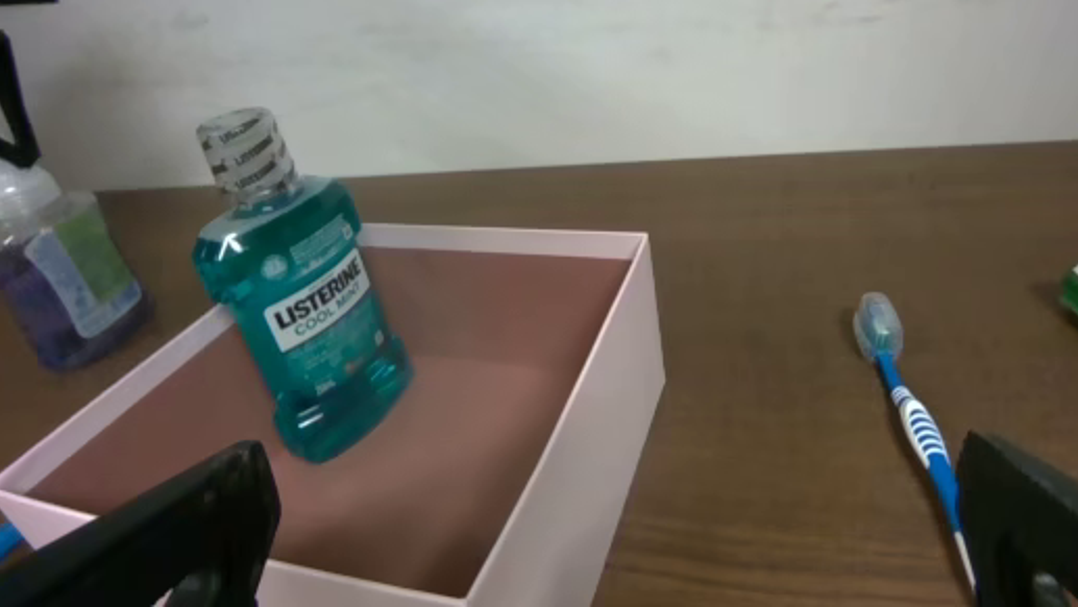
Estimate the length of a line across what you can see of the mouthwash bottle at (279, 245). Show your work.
Actual size ≈ 17.1 cm
Endpoints: (216, 119), (370, 427)
Apparent size = √((370 - 216)² + (427 - 119)²) = 344 px
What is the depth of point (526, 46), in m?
0.607
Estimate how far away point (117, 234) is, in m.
0.661
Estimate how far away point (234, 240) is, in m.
0.288
